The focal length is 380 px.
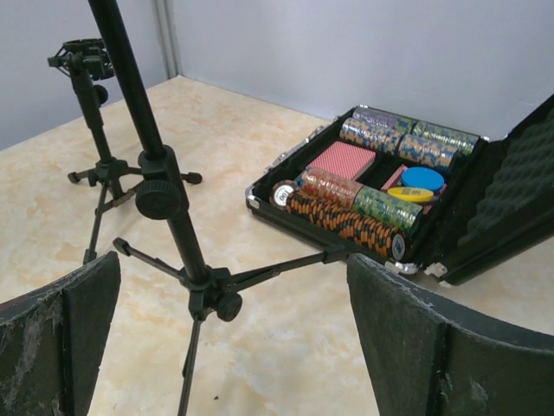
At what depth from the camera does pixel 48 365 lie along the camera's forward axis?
3.42 inches

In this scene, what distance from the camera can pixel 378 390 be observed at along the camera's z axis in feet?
0.39

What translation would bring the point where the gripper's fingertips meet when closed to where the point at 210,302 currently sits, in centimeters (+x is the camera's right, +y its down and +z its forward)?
(-3.1, 4.7, 12.1)

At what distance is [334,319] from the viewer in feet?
1.18

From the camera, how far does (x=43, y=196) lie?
502 millimetres

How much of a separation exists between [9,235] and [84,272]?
430mm

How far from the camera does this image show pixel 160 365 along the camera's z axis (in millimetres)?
319

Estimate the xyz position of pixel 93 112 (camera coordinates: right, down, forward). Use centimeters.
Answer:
(-20.3, -10.6, 39.7)

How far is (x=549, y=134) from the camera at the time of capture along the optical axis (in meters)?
0.41

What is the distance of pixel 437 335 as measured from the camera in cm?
8.5

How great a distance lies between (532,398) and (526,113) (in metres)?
0.56

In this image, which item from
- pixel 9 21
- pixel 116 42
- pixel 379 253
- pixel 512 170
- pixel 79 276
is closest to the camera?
pixel 79 276

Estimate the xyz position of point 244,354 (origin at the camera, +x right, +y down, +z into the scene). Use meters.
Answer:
(-0.029, 0.130, 0.329)

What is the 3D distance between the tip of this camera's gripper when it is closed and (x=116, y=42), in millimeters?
102

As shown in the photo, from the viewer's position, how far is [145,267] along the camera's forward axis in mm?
405

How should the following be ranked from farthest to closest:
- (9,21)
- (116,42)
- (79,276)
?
(9,21) → (116,42) → (79,276)

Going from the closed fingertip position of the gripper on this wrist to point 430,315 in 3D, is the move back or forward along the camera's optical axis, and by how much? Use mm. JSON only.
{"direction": "back", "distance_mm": 58}

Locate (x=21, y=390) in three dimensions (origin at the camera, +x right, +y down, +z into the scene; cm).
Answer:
(-5.6, 4.0, 7.6)

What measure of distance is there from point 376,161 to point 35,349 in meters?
0.50

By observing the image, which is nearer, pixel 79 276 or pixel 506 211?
pixel 79 276

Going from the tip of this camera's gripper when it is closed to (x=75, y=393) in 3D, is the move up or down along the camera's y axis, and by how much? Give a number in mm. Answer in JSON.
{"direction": "down", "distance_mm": 32}

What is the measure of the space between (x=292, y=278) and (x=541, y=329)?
0.23m

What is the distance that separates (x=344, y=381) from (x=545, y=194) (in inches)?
7.92

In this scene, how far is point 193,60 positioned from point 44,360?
2.777 feet

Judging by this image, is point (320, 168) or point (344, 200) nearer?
point (344, 200)

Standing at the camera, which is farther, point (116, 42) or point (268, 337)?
point (268, 337)

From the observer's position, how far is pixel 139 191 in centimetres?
17.9
